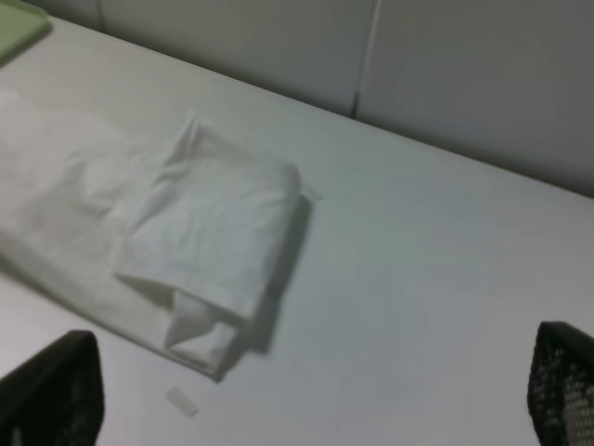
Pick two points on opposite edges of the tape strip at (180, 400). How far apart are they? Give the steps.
Actual size ≈ 2.8 cm
Edge pixels: (169, 389), (194, 414)
Size in pixels = √((194 − 169)² + (414 − 389)²) = 35 px
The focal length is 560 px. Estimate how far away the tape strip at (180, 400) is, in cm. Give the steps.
Depth = focal length × actual size ÷ size in pixels = 560 × 2.8 ÷ 35 = 44.8 cm
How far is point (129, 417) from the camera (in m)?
0.417
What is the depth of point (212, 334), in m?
0.459
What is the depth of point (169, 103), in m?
0.695
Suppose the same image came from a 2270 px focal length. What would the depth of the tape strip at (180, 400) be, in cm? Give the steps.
Depth = focal length × actual size ÷ size in pixels = 2270 × 2.8 ÷ 35 = 181.6 cm
